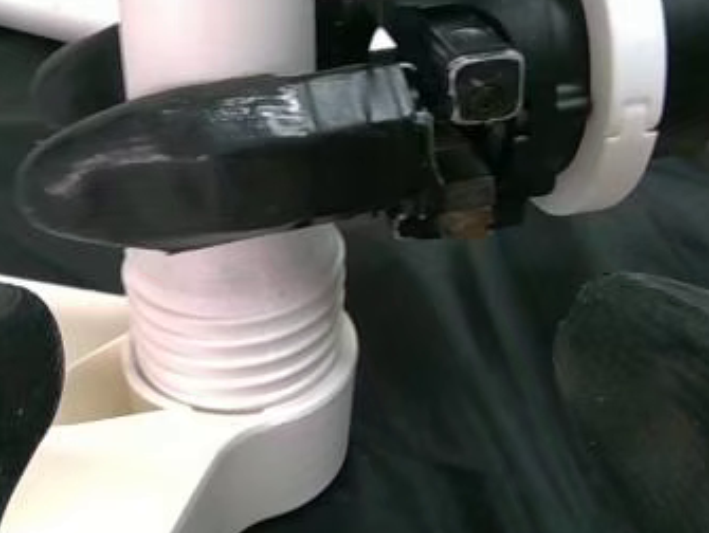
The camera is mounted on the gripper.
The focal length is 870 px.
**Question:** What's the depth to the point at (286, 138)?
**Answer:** ~13.5 cm

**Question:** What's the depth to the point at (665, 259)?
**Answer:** ~27.2 cm

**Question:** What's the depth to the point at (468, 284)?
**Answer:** ~25.2 cm

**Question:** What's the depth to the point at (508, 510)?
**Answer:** ~19.1 cm

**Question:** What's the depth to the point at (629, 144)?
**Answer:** ~16.5 cm

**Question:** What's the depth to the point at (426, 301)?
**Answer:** ~24.5 cm

